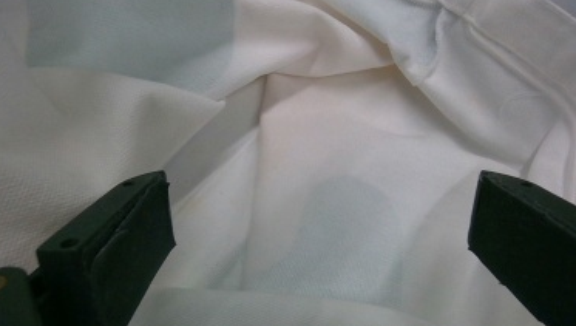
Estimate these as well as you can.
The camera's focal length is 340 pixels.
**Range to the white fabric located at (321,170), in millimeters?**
That's 170 mm.

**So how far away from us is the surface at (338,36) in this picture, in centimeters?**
Depth: 18.9 cm.

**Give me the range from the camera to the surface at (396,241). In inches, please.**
The depth is 6.2 in.

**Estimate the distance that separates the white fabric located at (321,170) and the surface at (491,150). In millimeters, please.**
About 103 mm.

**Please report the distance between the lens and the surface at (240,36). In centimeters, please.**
The camera is 17.0 cm from the surface at (240,36).

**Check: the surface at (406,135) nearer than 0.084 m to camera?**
Nope

